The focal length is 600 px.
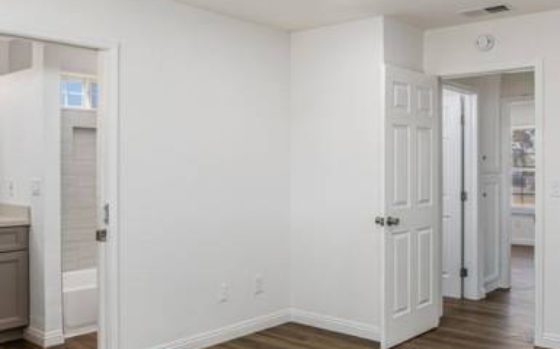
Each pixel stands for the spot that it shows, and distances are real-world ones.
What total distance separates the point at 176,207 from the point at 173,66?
985 mm

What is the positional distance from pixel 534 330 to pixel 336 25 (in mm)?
2887

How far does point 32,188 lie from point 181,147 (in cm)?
127

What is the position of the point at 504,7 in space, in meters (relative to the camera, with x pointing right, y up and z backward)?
(1.59, 1.18, -4.25)

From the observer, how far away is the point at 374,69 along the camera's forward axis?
4.57 meters

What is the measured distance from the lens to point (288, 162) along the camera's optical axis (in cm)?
515

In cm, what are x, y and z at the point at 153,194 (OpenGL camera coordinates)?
(-85, -13, -406)

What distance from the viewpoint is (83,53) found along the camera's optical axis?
4.84 meters

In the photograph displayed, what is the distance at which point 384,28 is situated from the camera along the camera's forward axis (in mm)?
4505

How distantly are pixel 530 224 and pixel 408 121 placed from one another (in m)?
6.38

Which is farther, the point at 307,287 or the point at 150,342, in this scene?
the point at 307,287

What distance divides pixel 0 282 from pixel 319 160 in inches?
103

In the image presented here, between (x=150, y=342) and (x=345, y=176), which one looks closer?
(x=150, y=342)

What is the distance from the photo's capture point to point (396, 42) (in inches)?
182

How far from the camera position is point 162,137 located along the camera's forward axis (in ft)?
13.5

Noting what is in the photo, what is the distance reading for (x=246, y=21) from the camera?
4.74m

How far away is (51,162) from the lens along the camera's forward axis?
14.8 feet

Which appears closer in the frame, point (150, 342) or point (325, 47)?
point (150, 342)

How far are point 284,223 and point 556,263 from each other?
7.02 ft

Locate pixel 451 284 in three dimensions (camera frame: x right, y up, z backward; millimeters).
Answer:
(1788, -1143, -6161)

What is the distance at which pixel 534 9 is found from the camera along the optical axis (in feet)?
14.1
